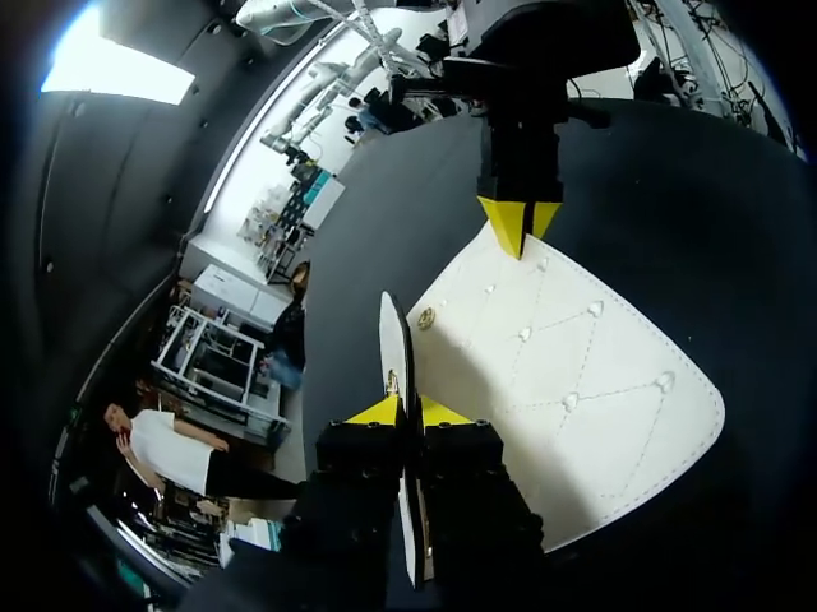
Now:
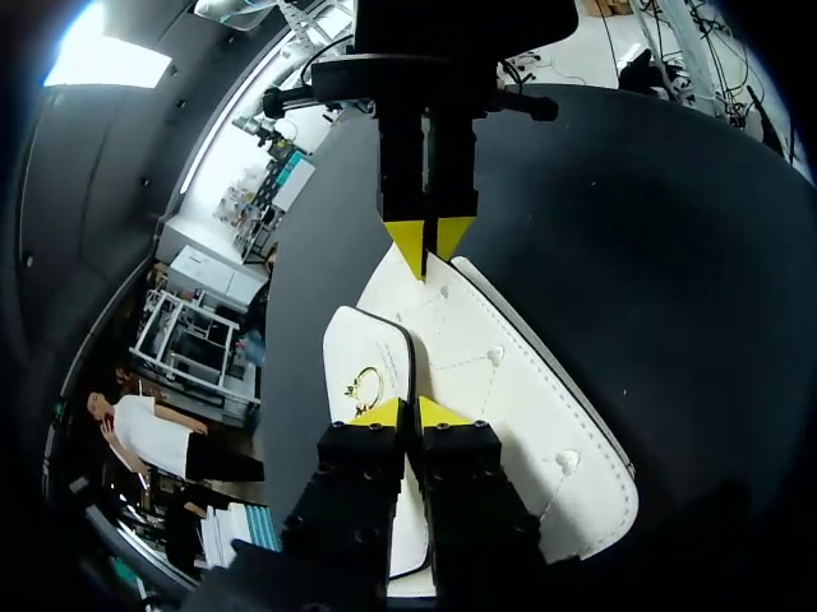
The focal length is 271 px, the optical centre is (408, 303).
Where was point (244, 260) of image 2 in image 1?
[268, 280]
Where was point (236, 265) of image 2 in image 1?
[260, 285]
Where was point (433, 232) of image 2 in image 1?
[531, 214]
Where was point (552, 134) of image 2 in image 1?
[597, 142]
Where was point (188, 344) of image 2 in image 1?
[211, 361]
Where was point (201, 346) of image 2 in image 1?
[224, 363]
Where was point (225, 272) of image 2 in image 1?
[249, 291]
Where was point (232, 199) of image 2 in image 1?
[256, 220]
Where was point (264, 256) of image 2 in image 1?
[289, 277]
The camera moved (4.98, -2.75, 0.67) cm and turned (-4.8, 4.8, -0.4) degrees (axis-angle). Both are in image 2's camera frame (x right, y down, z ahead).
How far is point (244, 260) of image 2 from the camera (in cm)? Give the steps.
Match in image 1: (268, 280)
Lens distortion: too large to triangulate
Estimated depth ~ 461.2 cm
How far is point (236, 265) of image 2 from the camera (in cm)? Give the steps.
Match in image 1: (260, 285)
Lens distortion: too large to triangulate
Estimated depth ~ 439.0 cm
